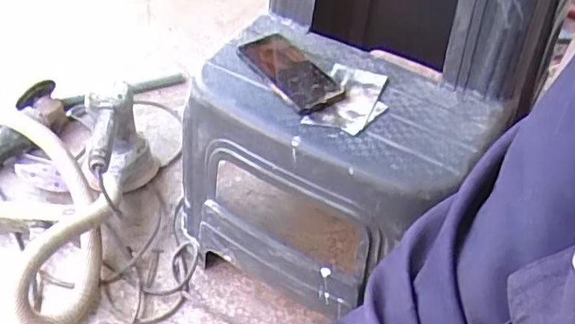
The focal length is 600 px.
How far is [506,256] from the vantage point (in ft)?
0.96

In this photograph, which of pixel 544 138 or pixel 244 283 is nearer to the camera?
pixel 544 138

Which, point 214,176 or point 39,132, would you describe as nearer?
point 214,176

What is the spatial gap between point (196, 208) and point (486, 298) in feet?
2.25

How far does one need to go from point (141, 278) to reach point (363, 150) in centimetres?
45.3

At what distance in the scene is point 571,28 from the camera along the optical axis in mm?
1134

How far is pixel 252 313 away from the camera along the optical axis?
93.2cm

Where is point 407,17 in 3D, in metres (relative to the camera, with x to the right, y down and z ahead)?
(0.268, -0.322, 1.330)

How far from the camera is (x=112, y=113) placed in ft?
3.24

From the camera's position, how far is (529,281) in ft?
0.87

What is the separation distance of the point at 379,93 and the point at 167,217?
0.47 meters

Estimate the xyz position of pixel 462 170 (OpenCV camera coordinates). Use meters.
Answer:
(0.206, 0.010, 0.706)

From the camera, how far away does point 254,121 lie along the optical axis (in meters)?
0.77

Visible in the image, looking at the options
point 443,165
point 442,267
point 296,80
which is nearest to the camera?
point 442,267

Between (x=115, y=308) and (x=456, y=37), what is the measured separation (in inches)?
25.17

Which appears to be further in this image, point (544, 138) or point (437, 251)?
point (437, 251)

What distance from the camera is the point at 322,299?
82.4 cm

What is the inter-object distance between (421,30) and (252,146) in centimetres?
77.8

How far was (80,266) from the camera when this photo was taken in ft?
3.18

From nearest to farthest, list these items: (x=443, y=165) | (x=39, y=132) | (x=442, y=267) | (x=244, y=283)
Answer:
(x=442, y=267), (x=443, y=165), (x=244, y=283), (x=39, y=132)

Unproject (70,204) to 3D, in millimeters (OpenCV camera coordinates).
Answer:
(-373, 73, 1017)

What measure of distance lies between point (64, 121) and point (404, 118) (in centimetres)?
71.7

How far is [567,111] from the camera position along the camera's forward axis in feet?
0.87
